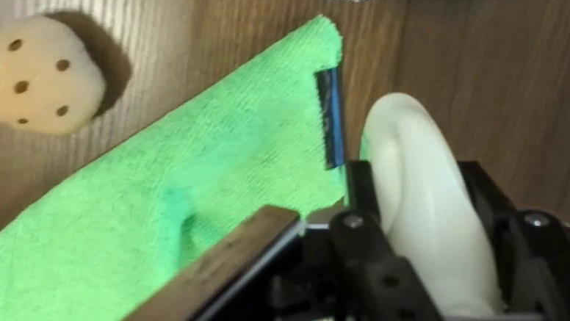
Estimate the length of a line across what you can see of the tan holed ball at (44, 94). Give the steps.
Actual size ~ 4.9 cm
Opposite edges: (3, 28), (68, 132)
Size in pixels = sqrt((68 - 3)**2 + (132 - 28)**2) = 123 px
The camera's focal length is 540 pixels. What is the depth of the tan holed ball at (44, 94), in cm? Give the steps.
Distance = focal length * actual size / size in pixels = 540 * 4.9 / 123 = 21.5 cm
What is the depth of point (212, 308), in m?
0.095
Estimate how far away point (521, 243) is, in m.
0.120
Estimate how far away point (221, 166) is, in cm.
25.5
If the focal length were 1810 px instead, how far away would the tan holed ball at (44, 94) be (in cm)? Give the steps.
Distance = focal length * actual size / size in pixels = 1810 * 4.9 / 123 = 72.1 cm
